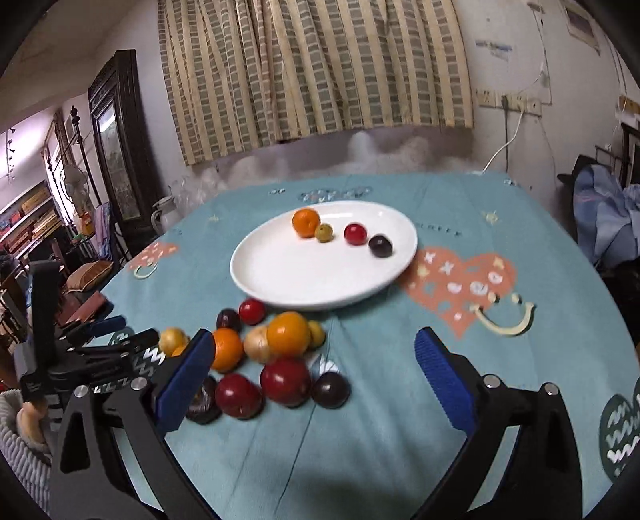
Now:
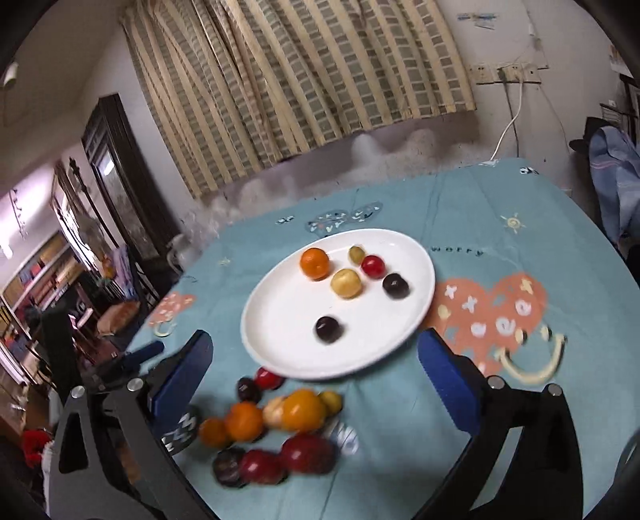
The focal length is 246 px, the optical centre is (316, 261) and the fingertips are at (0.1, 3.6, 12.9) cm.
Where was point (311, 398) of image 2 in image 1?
[298, 320]
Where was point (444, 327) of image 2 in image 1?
[422, 282]
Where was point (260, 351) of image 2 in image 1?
[247, 284]
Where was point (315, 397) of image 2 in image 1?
[301, 320]
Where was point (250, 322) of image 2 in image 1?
[239, 261]
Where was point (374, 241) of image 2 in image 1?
[364, 211]
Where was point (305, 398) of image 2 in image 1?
[291, 319]
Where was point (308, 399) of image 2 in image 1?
[295, 320]
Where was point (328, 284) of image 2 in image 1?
[316, 240]
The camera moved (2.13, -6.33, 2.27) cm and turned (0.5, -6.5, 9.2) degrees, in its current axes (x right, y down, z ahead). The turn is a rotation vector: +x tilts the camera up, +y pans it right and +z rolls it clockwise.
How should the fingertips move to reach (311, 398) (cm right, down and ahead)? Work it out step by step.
In image 1: (298, 320)
Lens distortion: too large to triangulate
Depth ≈ 18.1 cm
Right of the camera ≈ -0.4 cm
Down from the camera ≈ 11.3 cm
Offset = (right, down, depth) − fingertips = (-0.4, 11.3, 18.1) − (0.1, 3.6, 12.9) = (-0.5, 7.7, 5.2) cm
Between the fingers? no
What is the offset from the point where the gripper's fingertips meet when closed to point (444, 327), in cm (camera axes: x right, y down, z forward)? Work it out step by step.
In image 1: (422, 282)
Lens distortion: too large to triangulate
Depth ≈ 22.4 cm
Right of the camera ≈ 13.2 cm
Down from the camera ≈ 6.8 cm
Offset = (right, down, depth) − fingertips = (13.2, 6.8, 22.4) − (0.1, 3.6, 12.9) = (13.1, 3.2, 9.5) cm
Between the fingers? no
